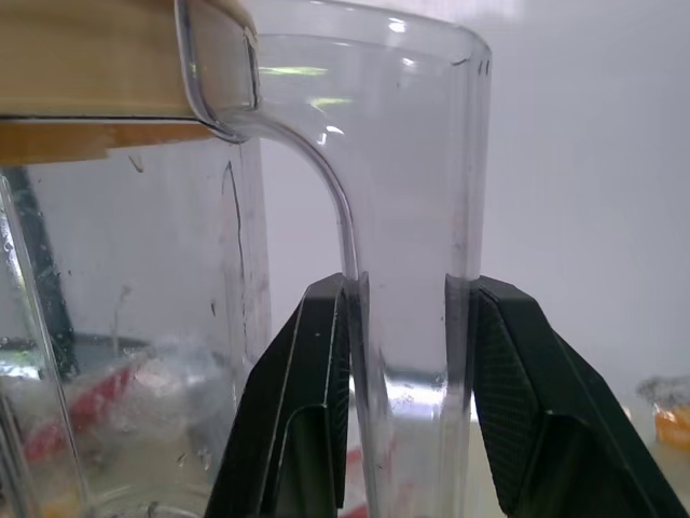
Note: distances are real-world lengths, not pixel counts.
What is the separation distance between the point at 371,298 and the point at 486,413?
1.21 inches

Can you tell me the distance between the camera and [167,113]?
6.9cm

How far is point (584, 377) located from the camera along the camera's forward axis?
6.2cm

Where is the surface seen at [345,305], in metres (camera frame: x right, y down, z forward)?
(0.001, 0.009, 0.079)

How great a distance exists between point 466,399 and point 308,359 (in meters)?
0.038

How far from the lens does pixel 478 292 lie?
0.077m

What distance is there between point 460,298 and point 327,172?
0.117 ft

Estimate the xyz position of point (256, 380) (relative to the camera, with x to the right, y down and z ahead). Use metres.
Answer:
(-0.012, 0.018, 0.062)

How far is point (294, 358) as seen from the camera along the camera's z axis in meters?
0.066

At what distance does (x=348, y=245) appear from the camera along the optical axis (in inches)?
3.42

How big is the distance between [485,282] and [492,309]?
0.012 m

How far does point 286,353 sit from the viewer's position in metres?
0.066

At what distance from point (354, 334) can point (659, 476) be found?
0.162 ft

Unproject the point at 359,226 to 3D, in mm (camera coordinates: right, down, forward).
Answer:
(4, -7, 85)

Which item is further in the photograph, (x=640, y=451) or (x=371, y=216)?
(x=371, y=216)

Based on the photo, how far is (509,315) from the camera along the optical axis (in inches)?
2.82

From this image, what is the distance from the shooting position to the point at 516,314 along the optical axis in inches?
2.85

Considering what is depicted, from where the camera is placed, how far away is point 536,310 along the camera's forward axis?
0.253ft
